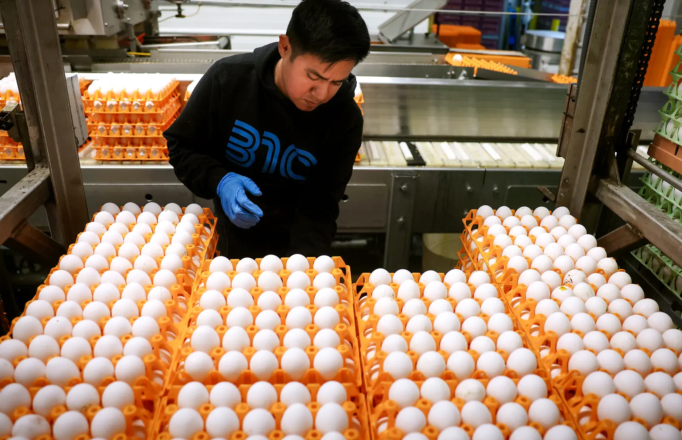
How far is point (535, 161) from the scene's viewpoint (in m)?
2.67

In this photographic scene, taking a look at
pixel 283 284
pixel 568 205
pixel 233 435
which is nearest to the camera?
pixel 233 435

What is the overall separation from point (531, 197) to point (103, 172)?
229cm

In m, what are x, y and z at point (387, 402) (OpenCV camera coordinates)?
(0.10, 0.37, 0.97)

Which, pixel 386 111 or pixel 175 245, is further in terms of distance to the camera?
pixel 386 111

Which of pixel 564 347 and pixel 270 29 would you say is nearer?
pixel 564 347

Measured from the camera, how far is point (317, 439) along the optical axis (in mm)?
916

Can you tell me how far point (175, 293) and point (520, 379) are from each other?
90cm

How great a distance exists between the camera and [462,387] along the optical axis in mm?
1031

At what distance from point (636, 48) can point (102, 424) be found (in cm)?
186

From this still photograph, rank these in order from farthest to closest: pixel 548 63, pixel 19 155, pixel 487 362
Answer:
pixel 548 63
pixel 19 155
pixel 487 362

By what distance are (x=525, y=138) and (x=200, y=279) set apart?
2.36 meters

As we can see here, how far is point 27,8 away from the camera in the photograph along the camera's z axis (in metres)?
1.40

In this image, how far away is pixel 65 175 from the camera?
163cm

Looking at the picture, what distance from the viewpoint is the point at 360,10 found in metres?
7.26

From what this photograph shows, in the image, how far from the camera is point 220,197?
5.66 feet

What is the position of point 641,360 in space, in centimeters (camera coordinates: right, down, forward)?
(71, 33, 112)

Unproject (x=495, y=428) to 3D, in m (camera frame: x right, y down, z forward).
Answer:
(0.30, 0.41, 0.93)

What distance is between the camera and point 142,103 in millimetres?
2355

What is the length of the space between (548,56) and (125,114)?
6.06 m

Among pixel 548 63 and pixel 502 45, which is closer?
pixel 548 63

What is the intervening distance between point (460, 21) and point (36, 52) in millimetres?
7351

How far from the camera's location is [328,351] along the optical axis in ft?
3.55
